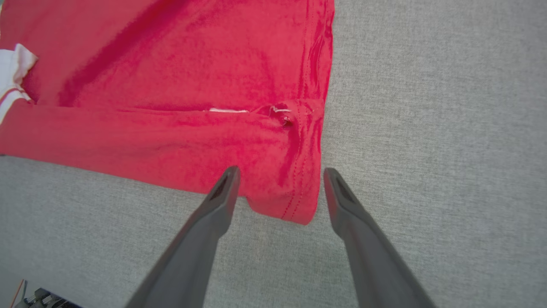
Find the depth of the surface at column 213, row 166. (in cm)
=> 15.0
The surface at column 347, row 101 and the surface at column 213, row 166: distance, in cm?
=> 10.8
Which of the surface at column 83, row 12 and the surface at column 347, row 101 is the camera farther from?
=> surface at column 83, row 12
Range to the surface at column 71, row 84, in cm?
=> 18.5
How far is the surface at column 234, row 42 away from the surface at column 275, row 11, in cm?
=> 4.2
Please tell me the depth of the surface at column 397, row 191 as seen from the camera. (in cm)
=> 13.6
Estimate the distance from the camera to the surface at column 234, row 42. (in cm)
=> 16.4
